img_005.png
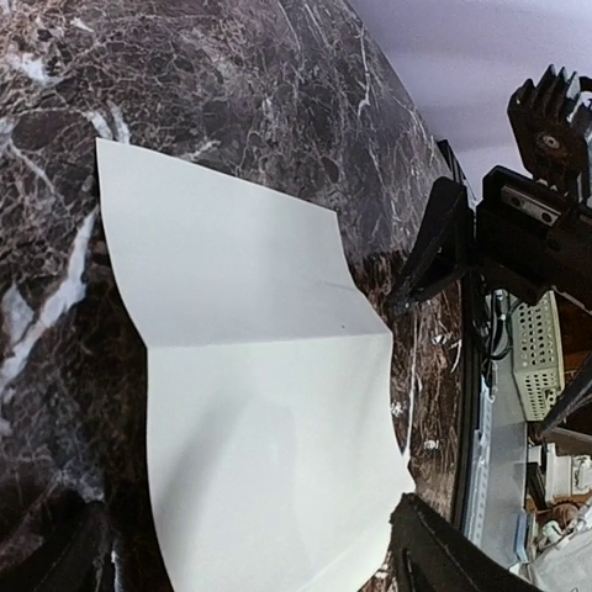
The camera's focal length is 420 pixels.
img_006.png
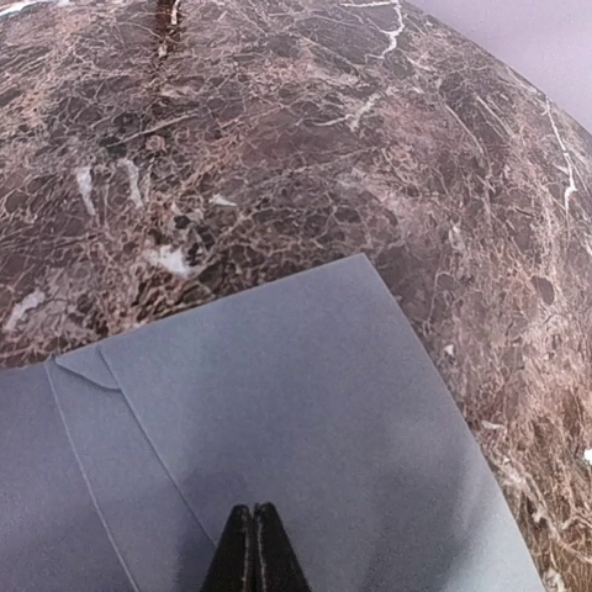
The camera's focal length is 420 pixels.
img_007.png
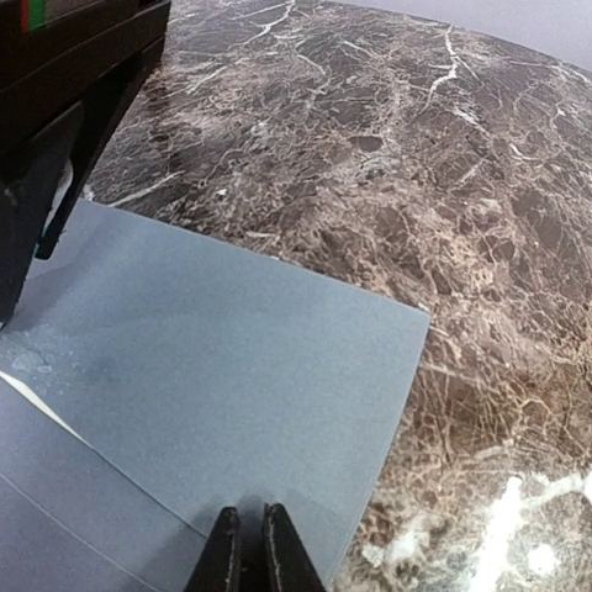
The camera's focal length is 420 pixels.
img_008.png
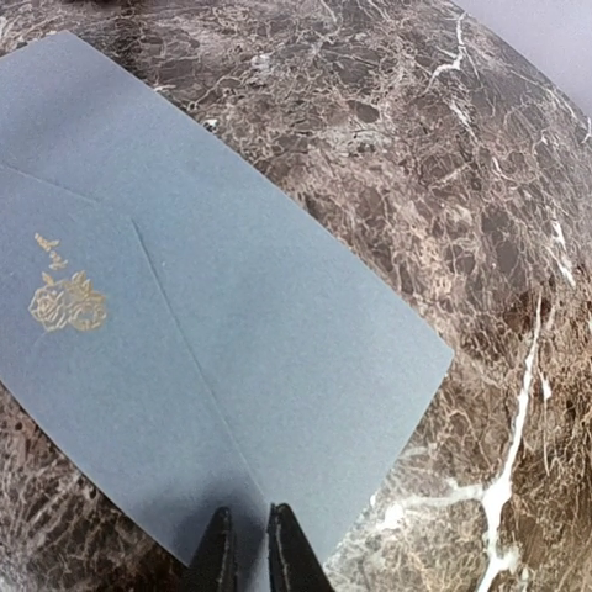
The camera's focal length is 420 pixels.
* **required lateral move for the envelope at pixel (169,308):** left
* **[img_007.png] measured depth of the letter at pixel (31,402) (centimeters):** 12.3
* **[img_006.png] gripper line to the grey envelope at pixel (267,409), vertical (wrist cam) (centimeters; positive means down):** -1.4
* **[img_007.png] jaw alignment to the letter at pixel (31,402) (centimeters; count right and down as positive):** [-7.1, -0.6]
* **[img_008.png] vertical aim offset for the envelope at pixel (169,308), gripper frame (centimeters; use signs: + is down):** -3.5
